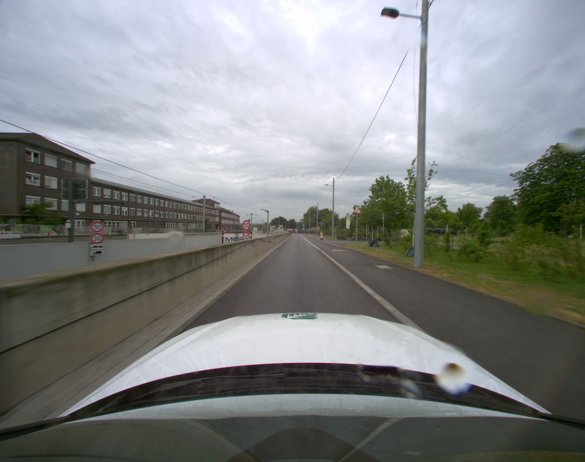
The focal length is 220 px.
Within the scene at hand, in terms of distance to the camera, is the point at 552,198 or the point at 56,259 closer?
the point at 56,259

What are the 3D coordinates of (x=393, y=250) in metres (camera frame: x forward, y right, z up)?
(15.96, 7.03, -1.49)

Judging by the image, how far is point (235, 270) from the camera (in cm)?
774

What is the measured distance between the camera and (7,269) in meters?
8.77

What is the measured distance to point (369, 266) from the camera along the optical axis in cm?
885

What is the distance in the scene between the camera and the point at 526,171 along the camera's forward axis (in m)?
31.7

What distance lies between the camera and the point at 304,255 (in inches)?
525

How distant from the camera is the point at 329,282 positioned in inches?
258

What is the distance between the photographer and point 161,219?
73191 millimetres

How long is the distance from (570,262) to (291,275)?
30.3 ft

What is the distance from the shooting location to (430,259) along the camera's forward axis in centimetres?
1069

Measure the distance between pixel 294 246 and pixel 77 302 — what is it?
19663mm

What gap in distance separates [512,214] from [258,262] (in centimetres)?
8631

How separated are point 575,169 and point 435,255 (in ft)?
96.8

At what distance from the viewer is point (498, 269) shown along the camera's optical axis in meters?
8.28

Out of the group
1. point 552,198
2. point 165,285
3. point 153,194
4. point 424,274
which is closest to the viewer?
point 165,285

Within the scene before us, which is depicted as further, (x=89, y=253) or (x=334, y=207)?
(x=334, y=207)

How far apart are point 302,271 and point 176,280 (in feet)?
15.8

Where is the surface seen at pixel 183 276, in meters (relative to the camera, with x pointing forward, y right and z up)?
(4.36, -2.26, -0.92)

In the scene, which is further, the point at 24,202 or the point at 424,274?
the point at 24,202

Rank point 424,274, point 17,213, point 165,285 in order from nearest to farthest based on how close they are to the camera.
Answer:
point 165,285
point 424,274
point 17,213

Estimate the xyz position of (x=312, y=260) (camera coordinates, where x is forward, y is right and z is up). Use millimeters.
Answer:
(11232, 809, -1552)

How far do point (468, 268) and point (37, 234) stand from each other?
179ft
